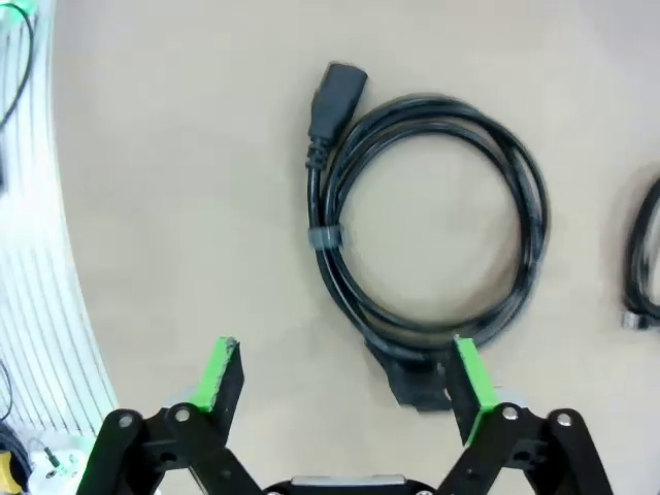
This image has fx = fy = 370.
- What is the depth value of the point at 507,37?
- 191 mm
- What's the depth of the point at 256,18 in this frame?
- 190 mm
- the camera and the point at 482,103 more than 150 mm apart?
- Yes
- What's the depth of the point at 557,99 in this frame?
- 200 mm
- depth of the point at 627,80
- 194 mm
- I need the actual distance from the point at 482,103 to the point at 557,99, not the on-screen one.
- 59 mm
- What is the direct line distance between the point at 627,80 and the point at 596,250?
- 136 mm
- How much is the distance from the point at 226,112 to the point at 507,37?
- 185 mm
